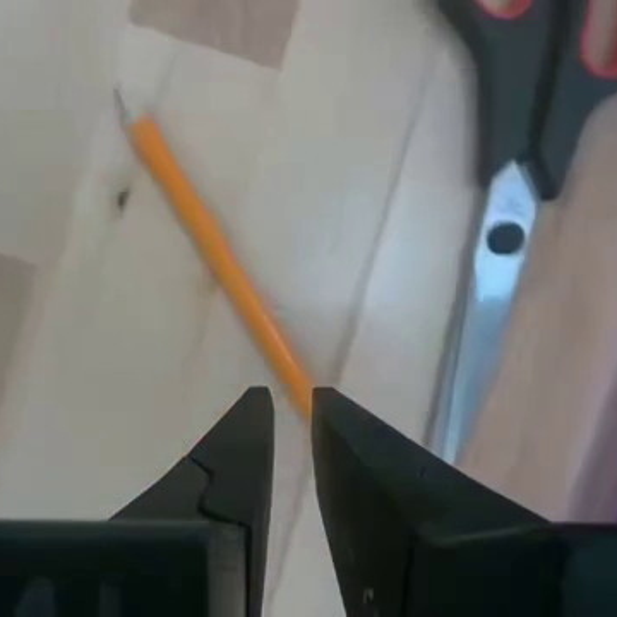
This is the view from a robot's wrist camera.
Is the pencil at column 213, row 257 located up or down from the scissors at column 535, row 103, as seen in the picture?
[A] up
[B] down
B
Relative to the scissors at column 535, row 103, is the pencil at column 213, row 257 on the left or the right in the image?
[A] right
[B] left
B
